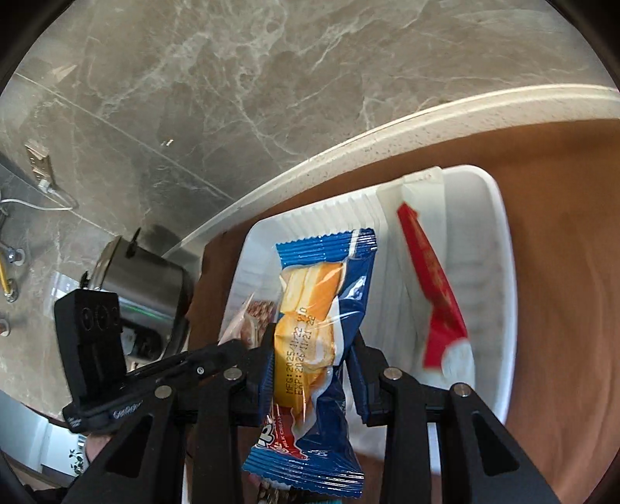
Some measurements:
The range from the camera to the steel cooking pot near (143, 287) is 36.0 cm.
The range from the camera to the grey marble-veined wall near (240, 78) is 14.5 cm.
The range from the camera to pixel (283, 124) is 19.2 cm.
